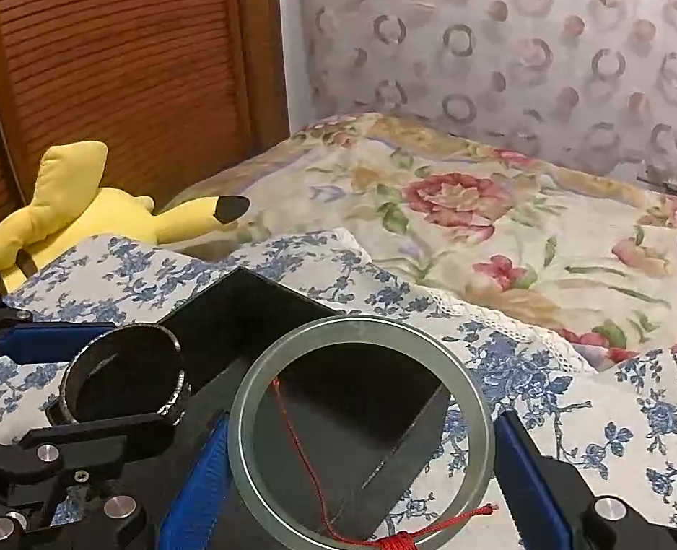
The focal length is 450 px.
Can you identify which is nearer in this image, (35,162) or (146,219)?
(146,219)

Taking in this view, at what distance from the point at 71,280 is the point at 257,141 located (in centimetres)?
108.6

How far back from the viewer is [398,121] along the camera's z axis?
1335mm

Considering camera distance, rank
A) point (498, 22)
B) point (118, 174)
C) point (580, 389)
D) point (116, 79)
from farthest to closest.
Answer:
1. point (498, 22)
2. point (118, 174)
3. point (116, 79)
4. point (580, 389)

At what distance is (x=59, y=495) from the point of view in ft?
0.31

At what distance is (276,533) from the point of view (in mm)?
96

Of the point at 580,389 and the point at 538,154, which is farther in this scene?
the point at 538,154

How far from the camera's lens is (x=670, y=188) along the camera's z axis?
1519 mm

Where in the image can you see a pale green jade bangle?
[359, 326]

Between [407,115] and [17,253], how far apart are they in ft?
5.97

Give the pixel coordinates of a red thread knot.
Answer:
(400, 549)

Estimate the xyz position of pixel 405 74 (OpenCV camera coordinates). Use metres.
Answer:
(0.295, -0.930, 1.896)

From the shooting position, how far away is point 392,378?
0.653 ft

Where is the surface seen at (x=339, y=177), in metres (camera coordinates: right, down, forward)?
(0.001, -0.242, 1.086)

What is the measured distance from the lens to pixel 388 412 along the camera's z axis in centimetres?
20.5

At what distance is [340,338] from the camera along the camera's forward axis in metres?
0.13

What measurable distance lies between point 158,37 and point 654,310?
1.21 m

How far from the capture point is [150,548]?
0.06 m

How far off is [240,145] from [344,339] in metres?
1.26
